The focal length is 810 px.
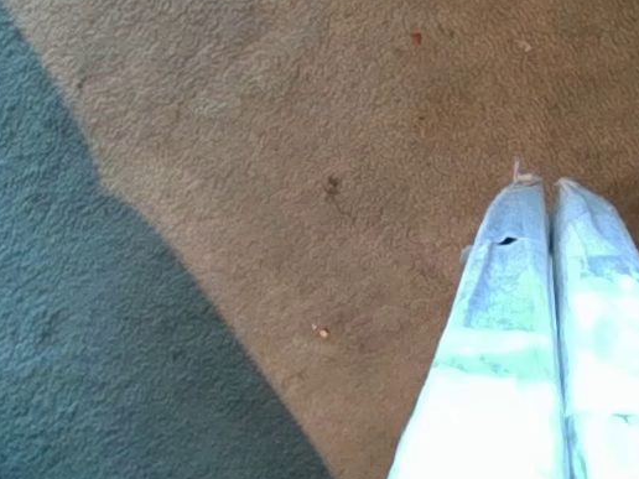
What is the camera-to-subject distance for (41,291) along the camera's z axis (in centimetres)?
57.2

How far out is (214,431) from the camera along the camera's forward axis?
57.1 centimetres

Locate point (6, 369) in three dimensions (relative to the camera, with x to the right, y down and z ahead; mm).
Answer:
(-208, 89, 593)

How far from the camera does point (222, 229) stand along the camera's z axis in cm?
53.4

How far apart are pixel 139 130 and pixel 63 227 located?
8.4 centimetres

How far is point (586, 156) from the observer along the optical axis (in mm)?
470

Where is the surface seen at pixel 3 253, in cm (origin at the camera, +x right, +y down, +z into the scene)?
(-20.2, 0.9, 57.1)

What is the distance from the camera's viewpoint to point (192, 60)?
51.1cm

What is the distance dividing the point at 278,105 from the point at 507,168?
14.6cm

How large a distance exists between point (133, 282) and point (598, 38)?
335 millimetres

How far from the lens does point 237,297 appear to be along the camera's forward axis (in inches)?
21.38

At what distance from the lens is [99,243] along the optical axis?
554mm

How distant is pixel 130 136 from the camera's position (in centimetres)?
53.2

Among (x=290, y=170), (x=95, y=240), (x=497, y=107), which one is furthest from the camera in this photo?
(x=95, y=240)

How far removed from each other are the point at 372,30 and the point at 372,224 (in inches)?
4.69

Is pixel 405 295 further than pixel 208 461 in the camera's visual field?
No

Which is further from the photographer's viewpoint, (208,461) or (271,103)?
(208,461)

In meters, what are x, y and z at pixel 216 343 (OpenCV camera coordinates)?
(-0.066, 0.069, 0.555)

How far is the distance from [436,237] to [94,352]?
0.246 metres

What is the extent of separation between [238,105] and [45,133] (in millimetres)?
126

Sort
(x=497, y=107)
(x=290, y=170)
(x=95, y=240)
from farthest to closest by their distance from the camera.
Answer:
1. (x=95, y=240)
2. (x=290, y=170)
3. (x=497, y=107)

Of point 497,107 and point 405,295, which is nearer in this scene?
point 497,107

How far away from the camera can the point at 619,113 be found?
0.460 metres
